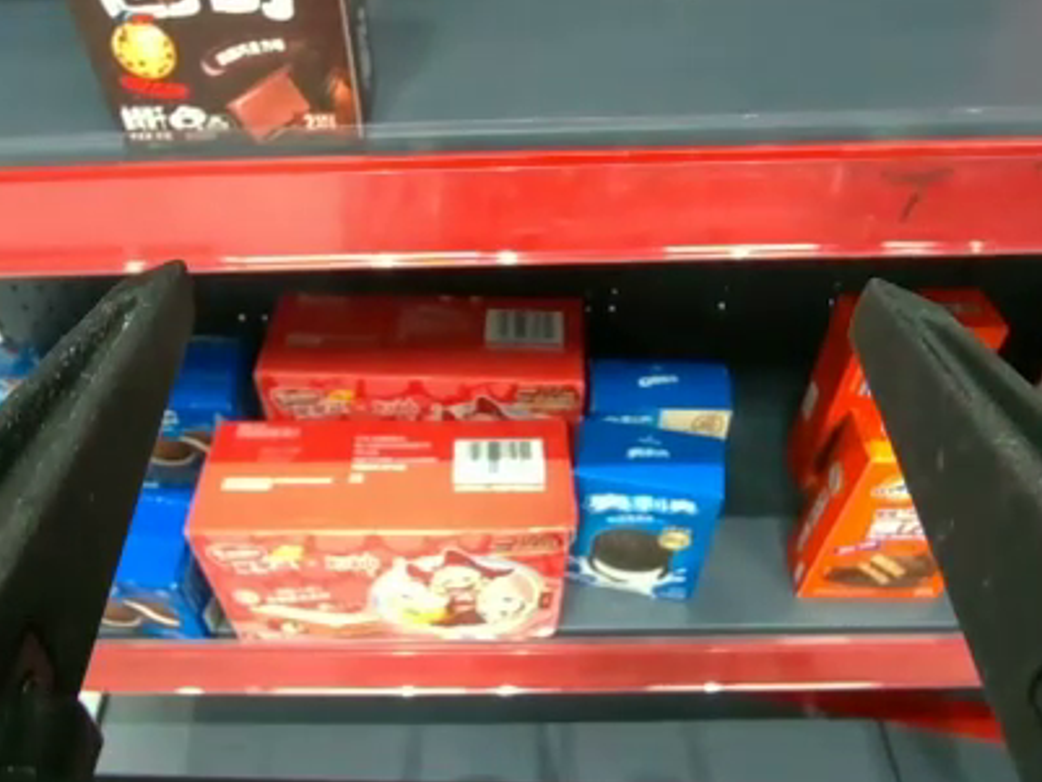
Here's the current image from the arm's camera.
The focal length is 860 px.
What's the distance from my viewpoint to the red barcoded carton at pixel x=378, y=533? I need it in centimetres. 50.1 centimetres
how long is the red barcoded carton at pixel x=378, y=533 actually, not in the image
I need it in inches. 8.9 inches
